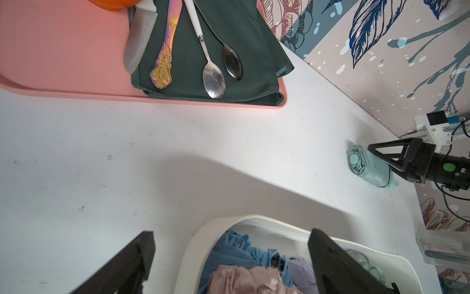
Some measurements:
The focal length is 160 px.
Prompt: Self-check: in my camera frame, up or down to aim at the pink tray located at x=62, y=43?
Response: up

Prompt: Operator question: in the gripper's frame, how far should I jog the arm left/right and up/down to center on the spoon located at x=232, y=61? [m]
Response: right by 0.001m, up by 0.078m

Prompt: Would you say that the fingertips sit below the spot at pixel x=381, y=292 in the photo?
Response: no

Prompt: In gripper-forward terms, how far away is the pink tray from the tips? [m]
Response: 0.139m

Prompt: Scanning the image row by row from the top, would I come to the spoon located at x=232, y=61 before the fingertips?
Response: yes

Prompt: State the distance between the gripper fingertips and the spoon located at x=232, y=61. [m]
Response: 0.255m

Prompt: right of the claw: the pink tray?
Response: no

